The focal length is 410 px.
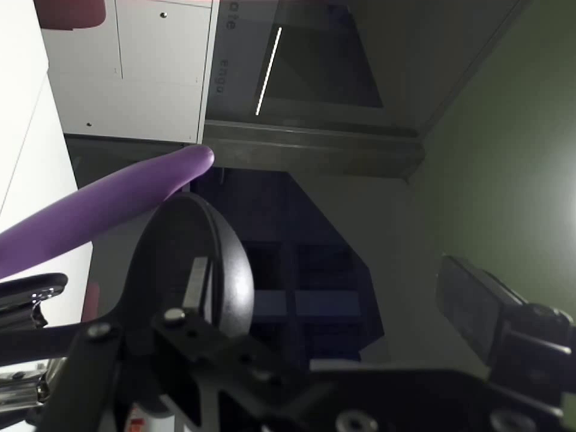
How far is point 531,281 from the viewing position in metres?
2.31

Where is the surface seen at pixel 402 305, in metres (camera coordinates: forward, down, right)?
(3.491, 0.737, 0.932)

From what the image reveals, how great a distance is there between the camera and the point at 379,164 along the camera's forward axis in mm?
3197

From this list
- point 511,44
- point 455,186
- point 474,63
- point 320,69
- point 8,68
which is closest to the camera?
point 8,68

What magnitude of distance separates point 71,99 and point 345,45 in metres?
2.57

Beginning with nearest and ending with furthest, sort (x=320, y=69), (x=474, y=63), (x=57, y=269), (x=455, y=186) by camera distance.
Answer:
(x=57, y=269) < (x=474, y=63) < (x=455, y=186) < (x=320, y=69)

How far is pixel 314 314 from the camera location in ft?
12.29

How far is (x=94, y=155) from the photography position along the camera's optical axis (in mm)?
2387

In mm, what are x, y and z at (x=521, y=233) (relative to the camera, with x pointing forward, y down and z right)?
(2378, 93, 1256)

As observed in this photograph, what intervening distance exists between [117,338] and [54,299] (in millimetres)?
992

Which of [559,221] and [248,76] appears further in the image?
[248,76]

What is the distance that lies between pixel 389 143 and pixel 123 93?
1999 millimetres

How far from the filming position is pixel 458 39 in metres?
2.77

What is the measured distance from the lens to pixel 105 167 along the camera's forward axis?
239.9 cm

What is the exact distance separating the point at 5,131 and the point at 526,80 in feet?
8.19

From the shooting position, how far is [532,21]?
7.518 ft

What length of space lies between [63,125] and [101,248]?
0.72m

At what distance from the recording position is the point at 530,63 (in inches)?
90.84

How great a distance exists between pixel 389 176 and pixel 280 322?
5.146 ft

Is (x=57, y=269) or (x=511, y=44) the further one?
(x=511, y=44)

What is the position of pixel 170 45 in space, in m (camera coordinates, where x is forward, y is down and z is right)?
(1.630, -0.693, -0.481)

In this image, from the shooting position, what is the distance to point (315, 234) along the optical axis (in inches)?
157.40

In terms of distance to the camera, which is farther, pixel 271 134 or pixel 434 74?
pixel 434 74
